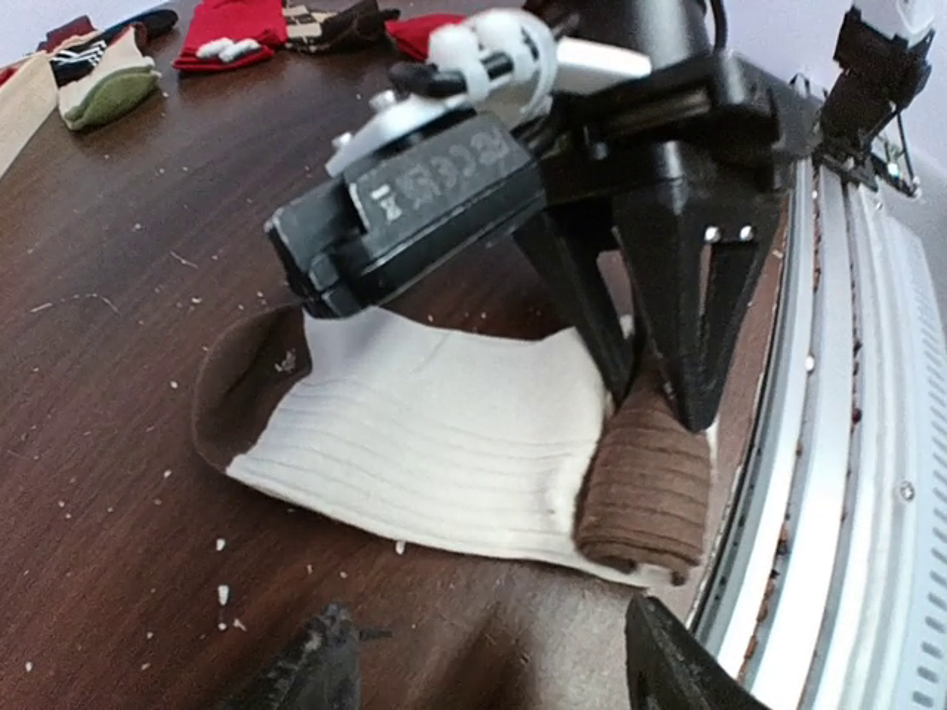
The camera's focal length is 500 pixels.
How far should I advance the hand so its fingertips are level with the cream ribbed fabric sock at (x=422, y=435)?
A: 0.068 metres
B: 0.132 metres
A
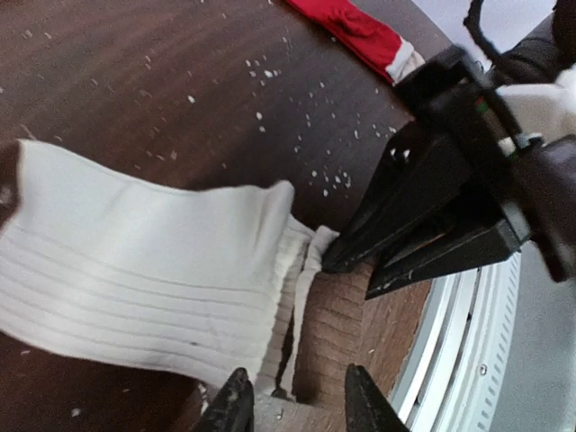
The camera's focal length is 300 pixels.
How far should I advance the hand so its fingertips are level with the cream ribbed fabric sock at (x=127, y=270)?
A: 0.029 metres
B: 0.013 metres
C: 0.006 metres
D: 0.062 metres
A
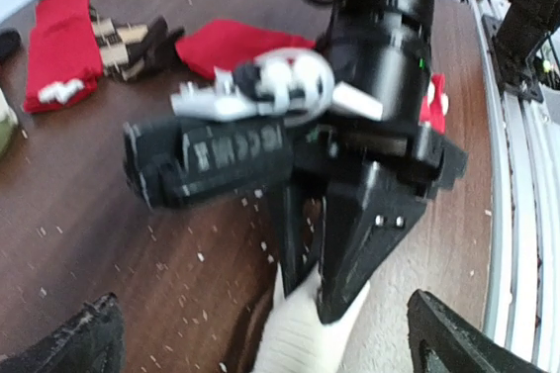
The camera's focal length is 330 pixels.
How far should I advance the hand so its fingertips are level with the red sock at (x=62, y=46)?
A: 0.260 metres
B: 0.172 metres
A
